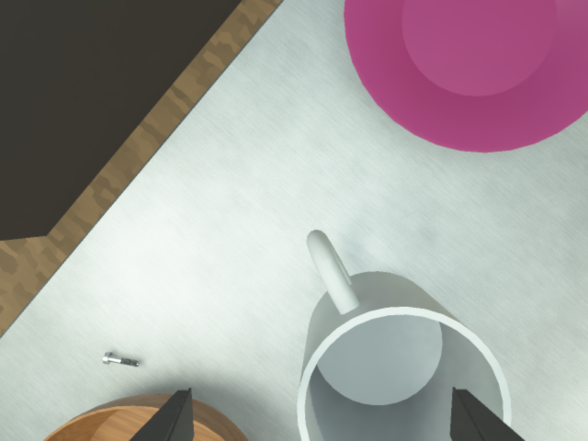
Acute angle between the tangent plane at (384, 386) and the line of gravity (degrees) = 90 deg
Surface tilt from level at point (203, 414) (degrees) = 81 deg
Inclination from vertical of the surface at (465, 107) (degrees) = 63 deg
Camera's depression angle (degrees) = 86 deg
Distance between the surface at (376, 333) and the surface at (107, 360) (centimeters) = 16.6 cm
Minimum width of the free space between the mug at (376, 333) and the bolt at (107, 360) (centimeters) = 10.5 cm
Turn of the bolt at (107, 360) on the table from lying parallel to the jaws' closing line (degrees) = 10 deg
